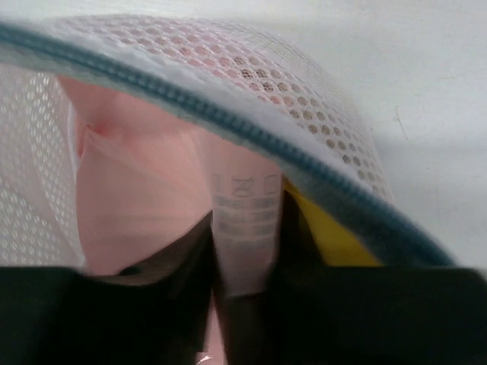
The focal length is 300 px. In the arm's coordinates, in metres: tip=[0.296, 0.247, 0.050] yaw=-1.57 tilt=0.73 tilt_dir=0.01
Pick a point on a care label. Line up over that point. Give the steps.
Care label: pixel (242, 220)
Where the gripper would land: (238, 218)
Offset right in the picture ~ 0.004 m
Offset up in the picture ~ 0.015 m
Picture right, in the arm's axes = (cos(yaw), sin(yaw)) = (cos(-1.57), sin(-1.57)) = (0.001, -1.000)
Picture up, in the arm's axes = (-sin(yaw), cos(yaw)) = (1.000, 0.001)
Move = offset right * picture right + offset up * picture up = 0.004 * (0.001, -1.000) + 0.015 * (1.000, 0.001) = (0.015, -0.004) m
Goal = tip + move = (0.296, 0.247) + (0.015, -0.004) = (0.311, 0.243) m
Distance to move = sqrt(0.015**2 + (-0.004)**2) = 0.016 m
Lined up before the move (within 0.02 m)? 0.016 < 0.02, so yes
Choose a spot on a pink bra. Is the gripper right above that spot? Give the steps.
Pink bra: pixel (138, 214)
Where the gripper would land: (238, 218)
Offset right in the picture ~ -0.067 m
Offset up in the picture ~ -0.008 m
Picture right, in the arm's axes = (cos(yaw), sin(yaw)) = (cos(-1.57), sin(-1.57)) = (0.001, -1.000)
Picture up, in the arm's axes = (-sin(yaw), cos(yaw)) = (1.000, 0.001)
Move = offset right * picture right + offset up * picture up = -0.067 * (0.001, -1.000) + (-0.008) * (1.000, 0.001) = (-0.008, 0.067) m
Goal = tip + move = (0.296, 0.247) + (-0.008, 0.067) = (0.288, 0.314) m
Distance to move = sqrt((-0.008)**2 + 0.067**2) = 0.067 m
Lined up (within 0.02 m)? 0.067 >= 0.02, so no
